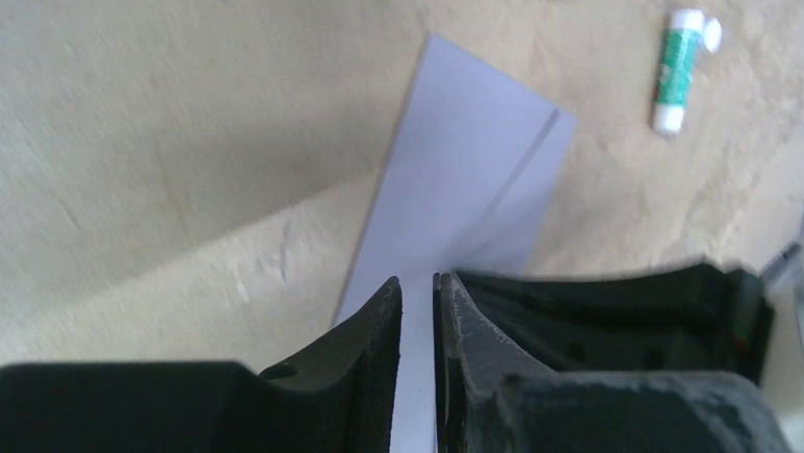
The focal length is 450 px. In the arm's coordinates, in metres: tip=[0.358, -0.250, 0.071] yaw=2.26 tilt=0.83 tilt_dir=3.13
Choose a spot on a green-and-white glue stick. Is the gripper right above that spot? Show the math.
Green-and-white glue stick: at (690, 31)
Spot straight below the gripper: (349, 234)
Error right in the picture ≈ 0.232 m
Error up in the picture ≈ 0.103 m
Picture right, in the arm's axes = (cos(yaw), sin(yaw)) = (cos(2.26), sin(2.26)) = (-0.636, 0.772)
Picture up, in the arm's axes = (-sin(yaw), cos(yaw)) = (-0.772, -0.636)
Move = error right * picture right + error up * picture up = 0.232 * (-0.636, 0.772) + 0.103 * (-0.772, -0.636) = (-0.227, 0.114) m
Target = tip + move = (0.358, -0.250) + (-0.227, 0.114) = (0.131, -0.136) m
Length of the move = sqrt((-0.227)^2 + 0.114^2) = 0.254 m
Lined up (within 0.02 m)? 0.254 >= 0.02, so no
